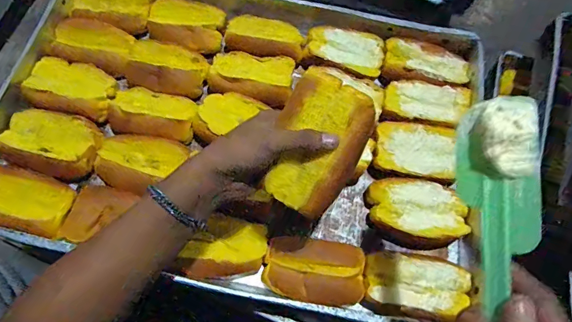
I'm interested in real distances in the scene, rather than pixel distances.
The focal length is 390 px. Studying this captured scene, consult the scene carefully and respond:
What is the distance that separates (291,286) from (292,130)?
0.203 m

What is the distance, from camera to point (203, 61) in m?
0.554

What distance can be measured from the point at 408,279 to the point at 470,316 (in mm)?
209

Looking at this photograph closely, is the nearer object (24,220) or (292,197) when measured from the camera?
(292,197)

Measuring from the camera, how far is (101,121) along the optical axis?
52.2 centimetres

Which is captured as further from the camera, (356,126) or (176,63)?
(176,63)

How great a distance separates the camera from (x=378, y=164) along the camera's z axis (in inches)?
20.32

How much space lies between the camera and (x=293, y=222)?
502 mm

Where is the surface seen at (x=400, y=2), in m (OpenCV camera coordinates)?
(0.206, -0.288, 0.724)

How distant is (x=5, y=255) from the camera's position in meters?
0.398

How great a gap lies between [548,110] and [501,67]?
205mm

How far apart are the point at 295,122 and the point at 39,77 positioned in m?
0.405

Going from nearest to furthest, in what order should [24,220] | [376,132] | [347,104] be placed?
[347,104] < [24,220] < [376,132]

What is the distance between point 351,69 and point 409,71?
0.276 ft

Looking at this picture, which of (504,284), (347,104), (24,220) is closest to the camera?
(504,284)

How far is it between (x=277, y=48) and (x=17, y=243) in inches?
16.55

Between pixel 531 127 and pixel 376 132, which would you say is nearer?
pixel 531 127

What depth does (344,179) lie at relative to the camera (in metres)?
0.346

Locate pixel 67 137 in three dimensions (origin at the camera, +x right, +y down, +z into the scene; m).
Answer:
(-0.281, -0.030, 0.481)

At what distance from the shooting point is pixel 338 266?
45.8 centimetres

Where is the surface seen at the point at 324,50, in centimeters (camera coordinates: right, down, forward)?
(5.4, -15.8, 56.5)

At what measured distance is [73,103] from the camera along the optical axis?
0.499 meters

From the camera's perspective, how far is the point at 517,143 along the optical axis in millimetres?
248
